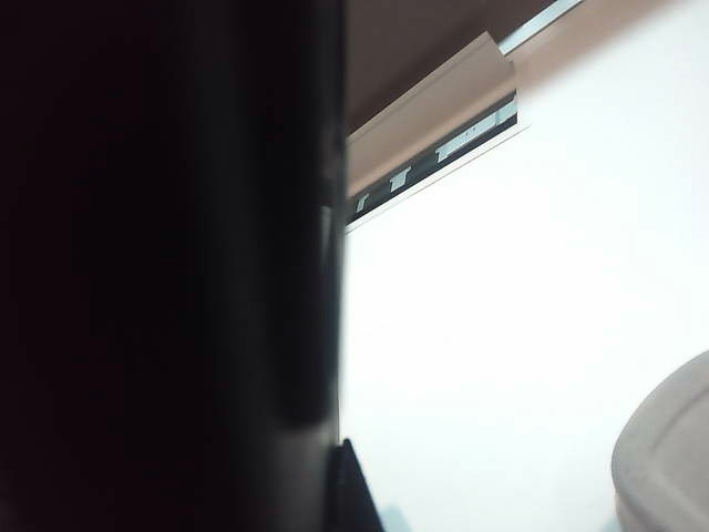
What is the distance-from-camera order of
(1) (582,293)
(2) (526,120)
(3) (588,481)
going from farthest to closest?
(2) (526,120) > (1) (582,293) > (3) (588,481)

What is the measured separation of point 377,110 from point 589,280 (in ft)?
1.289

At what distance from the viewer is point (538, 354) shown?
31.6cm

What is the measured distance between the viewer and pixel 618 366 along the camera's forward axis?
0.902 ft

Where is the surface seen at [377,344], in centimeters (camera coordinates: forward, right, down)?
(44.6, 1.5, 7.1)

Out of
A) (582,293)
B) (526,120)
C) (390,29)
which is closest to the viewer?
(582,293)

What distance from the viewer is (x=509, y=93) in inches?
20.65

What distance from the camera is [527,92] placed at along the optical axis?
0.498 meters

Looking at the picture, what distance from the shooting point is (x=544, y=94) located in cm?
47.4

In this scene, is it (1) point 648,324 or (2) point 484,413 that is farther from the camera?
(2) point 484,413

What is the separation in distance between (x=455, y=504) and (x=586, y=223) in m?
0.203

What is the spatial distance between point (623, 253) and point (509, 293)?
0.080 m

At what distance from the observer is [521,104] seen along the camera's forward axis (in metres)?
0.494

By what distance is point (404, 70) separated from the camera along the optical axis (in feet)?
1.912

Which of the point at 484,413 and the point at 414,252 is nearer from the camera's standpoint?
the point at 484,413

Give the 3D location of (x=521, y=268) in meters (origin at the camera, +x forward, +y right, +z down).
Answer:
(0.369, 0.117, 0.003)

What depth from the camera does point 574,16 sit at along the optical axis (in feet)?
1.685

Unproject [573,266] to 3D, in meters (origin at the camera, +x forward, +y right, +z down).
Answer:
(0.336, 0.141, 0.001)

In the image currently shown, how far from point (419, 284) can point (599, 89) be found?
0.722ft

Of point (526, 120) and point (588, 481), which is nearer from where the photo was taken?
point (588, 481)

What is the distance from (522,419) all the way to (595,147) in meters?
0.215

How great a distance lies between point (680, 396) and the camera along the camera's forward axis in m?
0.196

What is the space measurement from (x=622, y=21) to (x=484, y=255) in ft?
0.819
